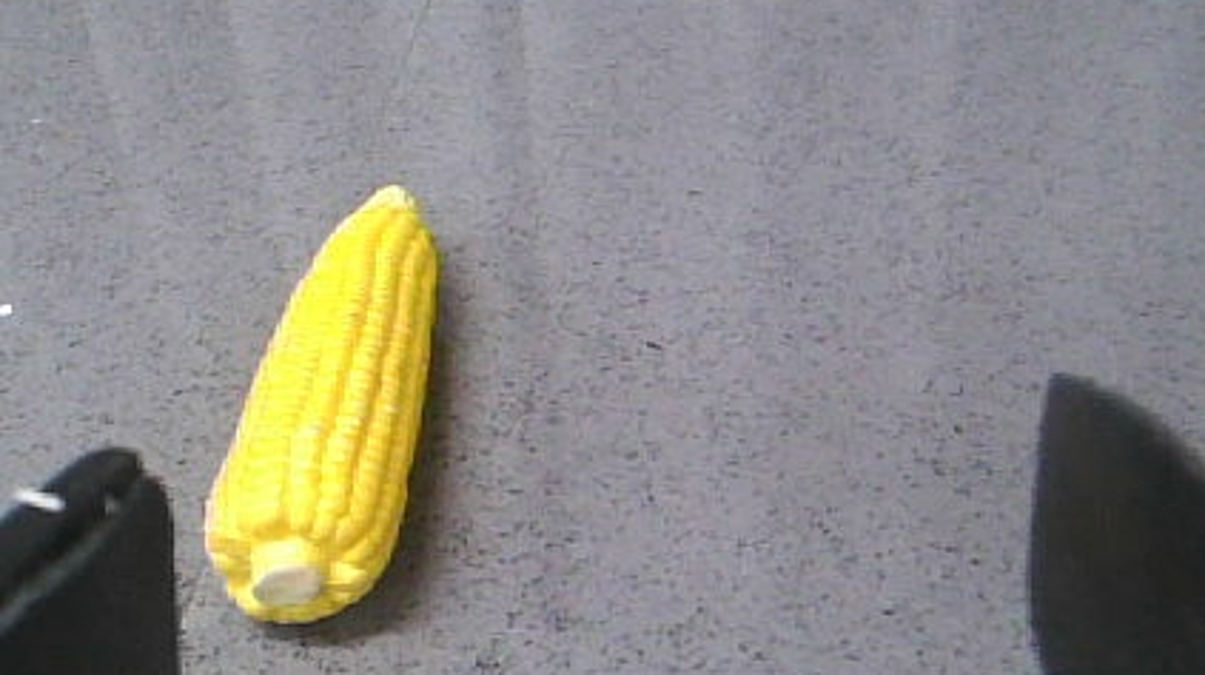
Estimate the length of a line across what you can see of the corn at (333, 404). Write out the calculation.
Actual size ≈ 4.7 cm
Opposite edges: (257, 376), (415, 435)
Size in pixels = √((415 - 257)² + (435 - 376)²) = 169 px
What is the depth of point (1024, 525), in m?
0.389
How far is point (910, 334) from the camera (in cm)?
46.3
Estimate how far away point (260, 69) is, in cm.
66.0
